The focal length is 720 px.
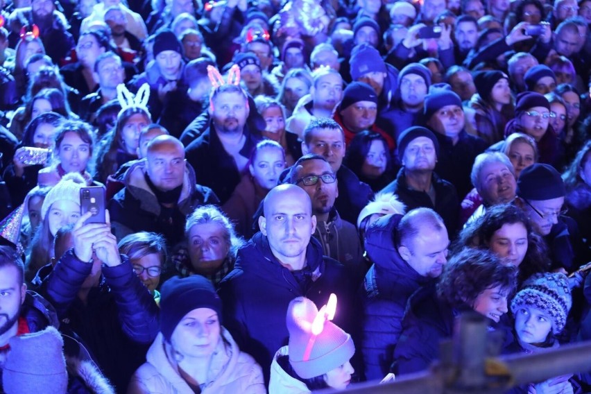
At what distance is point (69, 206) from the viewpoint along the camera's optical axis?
12.6ft

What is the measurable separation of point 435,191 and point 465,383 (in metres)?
4.12

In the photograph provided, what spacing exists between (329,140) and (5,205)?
226cm

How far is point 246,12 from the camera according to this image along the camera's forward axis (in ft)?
29.4

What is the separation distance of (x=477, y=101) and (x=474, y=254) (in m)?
3.71

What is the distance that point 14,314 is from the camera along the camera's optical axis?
2609mm

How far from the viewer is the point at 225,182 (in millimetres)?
5270

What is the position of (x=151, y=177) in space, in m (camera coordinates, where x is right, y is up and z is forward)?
(-0.89, 0.12, 4.50)

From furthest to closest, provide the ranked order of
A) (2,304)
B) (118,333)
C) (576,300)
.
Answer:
(576,300)
(118,333)
(2,304)

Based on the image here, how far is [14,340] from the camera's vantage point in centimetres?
233

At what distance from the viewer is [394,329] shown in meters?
3.31

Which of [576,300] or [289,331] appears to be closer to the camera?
[289,331]

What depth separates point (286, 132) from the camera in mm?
5867

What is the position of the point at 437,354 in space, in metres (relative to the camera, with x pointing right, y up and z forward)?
(0.59, -0.66, 3.04)

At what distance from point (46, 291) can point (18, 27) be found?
608 cm

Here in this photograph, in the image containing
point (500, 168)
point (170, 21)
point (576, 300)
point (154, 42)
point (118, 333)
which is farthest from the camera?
point (170, 21)

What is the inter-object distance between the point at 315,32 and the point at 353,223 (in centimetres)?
406

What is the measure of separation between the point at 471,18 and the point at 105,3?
426 centimetres

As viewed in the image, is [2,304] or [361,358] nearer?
[2,304]

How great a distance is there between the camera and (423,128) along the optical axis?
5195mm

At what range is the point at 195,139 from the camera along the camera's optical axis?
5465mm

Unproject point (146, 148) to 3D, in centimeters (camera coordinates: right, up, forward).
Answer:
(-98, 32, 475)

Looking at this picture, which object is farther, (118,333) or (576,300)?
(576,300)
